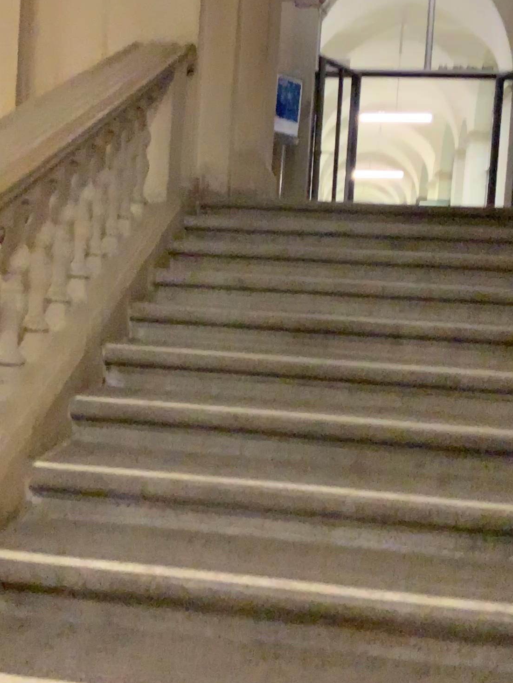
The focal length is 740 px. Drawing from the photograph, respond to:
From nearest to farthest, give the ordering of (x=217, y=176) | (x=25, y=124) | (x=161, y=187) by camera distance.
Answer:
(x=25, y=124) → (x=161, y=187) → (x=217, y=176)

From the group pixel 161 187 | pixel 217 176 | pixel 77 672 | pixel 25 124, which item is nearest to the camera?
pixel 77 672

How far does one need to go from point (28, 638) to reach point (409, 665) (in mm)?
930

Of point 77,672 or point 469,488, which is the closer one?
point 77,672

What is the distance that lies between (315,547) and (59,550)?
71cm

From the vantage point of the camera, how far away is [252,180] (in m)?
4.51

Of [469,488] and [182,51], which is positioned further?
[182,51]

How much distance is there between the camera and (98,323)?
290 centimetres

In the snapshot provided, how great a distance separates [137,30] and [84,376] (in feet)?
7.97

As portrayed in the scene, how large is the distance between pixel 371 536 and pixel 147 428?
2.82 feet

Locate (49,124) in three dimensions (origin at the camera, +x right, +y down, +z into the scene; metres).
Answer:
(-0.74, -0.77, 2.60)

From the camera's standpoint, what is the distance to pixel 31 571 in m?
1.94

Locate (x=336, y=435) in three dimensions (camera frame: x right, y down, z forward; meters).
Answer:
(0.27, 0.32, 2.54)

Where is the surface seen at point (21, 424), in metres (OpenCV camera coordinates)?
(-0.71, 0.25, 2.26)

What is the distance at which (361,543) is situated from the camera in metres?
2.13

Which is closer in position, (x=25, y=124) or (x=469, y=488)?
(x=469, y=488)

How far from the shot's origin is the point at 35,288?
8.50ft

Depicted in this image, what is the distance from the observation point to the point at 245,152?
449cm

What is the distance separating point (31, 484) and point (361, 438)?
42.6 inches

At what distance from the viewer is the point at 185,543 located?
6.96 feet

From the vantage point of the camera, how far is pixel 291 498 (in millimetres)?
2190

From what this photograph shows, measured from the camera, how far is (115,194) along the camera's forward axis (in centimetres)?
329

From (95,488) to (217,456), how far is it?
407mm
